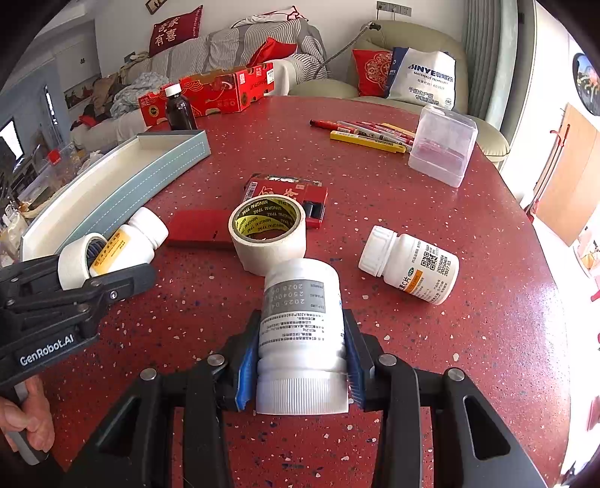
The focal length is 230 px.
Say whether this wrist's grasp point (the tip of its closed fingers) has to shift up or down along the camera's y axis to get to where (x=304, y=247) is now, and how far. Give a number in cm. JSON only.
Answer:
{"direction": "up", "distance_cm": 4.2}

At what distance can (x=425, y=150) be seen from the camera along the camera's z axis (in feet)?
0.703

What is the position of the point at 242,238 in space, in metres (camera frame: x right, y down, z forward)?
(-0.034, -0.010, 0.128)

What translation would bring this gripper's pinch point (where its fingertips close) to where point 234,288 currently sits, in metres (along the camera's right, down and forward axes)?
(-0.044, -0.016, 0.013)

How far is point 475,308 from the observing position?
126 millimetres

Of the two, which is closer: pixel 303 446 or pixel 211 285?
pixel 303 446

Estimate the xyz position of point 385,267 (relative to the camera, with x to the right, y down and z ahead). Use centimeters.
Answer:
(4.7, 0.6, 12.4)

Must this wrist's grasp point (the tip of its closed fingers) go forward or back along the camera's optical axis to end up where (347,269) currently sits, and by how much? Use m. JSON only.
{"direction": "forward", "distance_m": 0.021}

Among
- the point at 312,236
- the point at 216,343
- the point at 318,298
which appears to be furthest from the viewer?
the point at 312,236

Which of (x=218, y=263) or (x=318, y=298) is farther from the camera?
(x=218, y=263)

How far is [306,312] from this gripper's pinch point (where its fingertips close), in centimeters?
4.1

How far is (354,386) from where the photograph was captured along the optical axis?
7.3 cm

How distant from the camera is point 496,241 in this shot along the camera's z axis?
0.165m

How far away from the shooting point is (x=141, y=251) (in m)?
0.125

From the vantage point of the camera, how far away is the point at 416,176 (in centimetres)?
22.6

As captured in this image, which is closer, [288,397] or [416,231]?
[288,397]

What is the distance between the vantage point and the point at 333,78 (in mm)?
1226

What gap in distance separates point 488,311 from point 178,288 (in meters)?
0.219

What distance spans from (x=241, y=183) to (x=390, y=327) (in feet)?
0.609

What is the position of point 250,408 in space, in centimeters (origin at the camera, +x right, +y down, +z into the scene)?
(-2.6, 7.6, 9.6)

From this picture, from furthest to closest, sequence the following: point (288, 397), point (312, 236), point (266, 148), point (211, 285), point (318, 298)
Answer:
1. point (266, 148)
2. point (312, 236)
3. point (211, 285)
4. point (318, 298)
5. point (288, 397)

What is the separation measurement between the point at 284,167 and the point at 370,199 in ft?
0.323

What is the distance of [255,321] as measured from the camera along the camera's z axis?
0.342ft

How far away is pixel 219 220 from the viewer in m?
0.167

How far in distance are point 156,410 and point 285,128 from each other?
0.360 meters

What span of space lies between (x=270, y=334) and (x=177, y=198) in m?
0.189

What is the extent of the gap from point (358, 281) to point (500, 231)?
178mm
